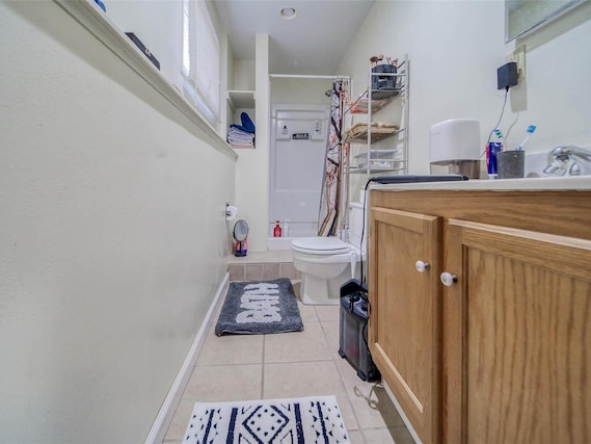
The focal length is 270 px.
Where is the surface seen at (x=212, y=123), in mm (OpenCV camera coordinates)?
(-737, -870, 2338)

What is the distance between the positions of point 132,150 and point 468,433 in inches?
39.8

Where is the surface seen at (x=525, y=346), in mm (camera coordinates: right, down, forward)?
(373, 203, 454)

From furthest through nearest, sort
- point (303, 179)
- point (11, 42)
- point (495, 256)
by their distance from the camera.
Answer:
point (303, 179) > point (495, 256) > point (11, 42)

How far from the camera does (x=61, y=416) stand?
44 centimetres

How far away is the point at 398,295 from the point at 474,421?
13.0 inches

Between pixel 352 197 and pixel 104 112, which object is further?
pixel 352 197

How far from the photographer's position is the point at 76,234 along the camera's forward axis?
0.47 meters

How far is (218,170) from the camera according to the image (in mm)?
1857

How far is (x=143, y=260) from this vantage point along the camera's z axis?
732mm

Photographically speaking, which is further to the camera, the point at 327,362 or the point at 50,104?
the point at 327,362

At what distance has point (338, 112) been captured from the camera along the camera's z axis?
2.76m

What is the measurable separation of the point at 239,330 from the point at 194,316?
336 millimetres

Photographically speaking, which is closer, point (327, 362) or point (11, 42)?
point (11, 42)

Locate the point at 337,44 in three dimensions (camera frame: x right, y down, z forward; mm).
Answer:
(429, -1862, 2836)

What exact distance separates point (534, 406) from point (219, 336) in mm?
1365

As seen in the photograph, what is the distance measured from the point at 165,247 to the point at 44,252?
0.50 metres

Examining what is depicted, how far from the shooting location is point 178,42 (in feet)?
4.63

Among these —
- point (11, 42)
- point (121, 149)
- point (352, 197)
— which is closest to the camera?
point (11, 42)

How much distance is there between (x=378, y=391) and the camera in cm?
112

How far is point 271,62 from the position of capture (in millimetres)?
3198

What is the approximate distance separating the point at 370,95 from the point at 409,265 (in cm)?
139

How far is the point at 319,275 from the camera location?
1.89 meters
